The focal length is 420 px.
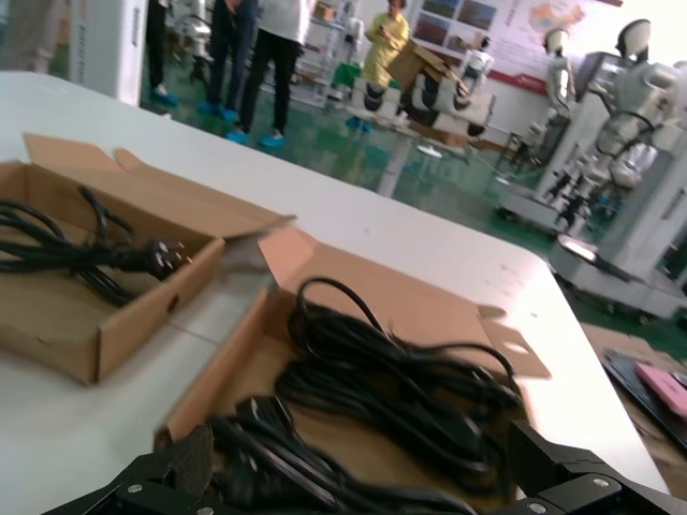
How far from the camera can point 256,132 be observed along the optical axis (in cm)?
302.0

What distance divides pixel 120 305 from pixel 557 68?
12.182 feet

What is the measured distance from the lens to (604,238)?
7.341ft

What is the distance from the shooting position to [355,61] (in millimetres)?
4117

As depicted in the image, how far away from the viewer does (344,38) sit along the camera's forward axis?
3973mm

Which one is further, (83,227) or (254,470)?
(83,227)

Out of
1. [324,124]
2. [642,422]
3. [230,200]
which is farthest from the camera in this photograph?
[324,124]

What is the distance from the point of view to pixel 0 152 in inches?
21.40

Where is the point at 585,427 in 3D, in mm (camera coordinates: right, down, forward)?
(242, 169, 419)

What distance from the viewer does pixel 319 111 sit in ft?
14.394

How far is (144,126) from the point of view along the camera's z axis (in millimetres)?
797

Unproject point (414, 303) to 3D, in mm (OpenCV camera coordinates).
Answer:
(81, 50, 491)

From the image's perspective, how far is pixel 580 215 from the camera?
266.9 centimetres

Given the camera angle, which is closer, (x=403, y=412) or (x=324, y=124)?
(x=403, y=412)

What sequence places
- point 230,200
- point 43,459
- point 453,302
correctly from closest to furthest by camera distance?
point 43,459 → point 453,302 → point 230,200

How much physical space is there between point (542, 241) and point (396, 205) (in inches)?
93.93

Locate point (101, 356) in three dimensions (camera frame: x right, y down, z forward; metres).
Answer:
(-0.168, 0.067, 0.286)

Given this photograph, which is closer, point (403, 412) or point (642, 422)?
point (403, 412)

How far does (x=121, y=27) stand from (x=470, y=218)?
2210 millimetres

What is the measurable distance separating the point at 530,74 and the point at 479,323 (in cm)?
467.2

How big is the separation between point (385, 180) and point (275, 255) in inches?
60.48

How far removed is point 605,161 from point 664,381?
1.806 m

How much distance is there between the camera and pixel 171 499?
0.091 metres
